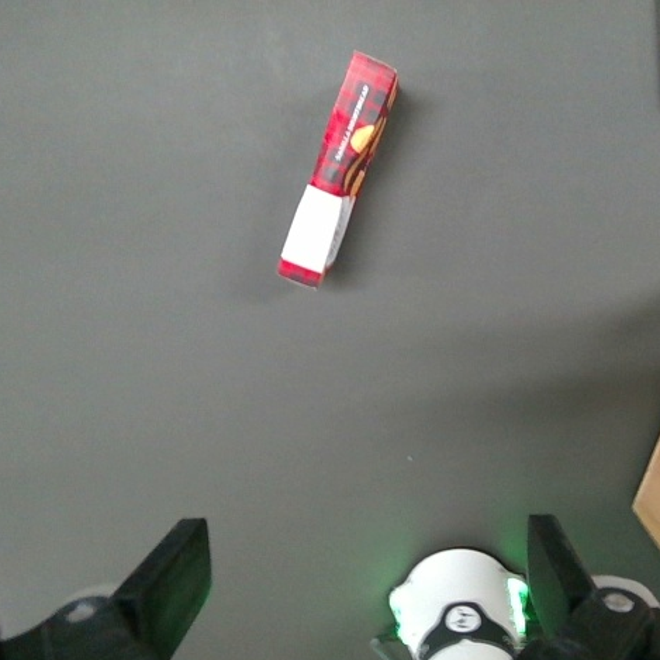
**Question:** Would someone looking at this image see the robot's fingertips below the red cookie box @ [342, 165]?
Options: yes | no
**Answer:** yes

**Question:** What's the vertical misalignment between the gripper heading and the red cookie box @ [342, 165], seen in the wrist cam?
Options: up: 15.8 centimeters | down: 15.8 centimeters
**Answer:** up: 15.8 centimeters

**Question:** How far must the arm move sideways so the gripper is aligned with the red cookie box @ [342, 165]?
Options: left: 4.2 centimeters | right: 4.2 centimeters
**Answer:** left: 4.2 centimeters

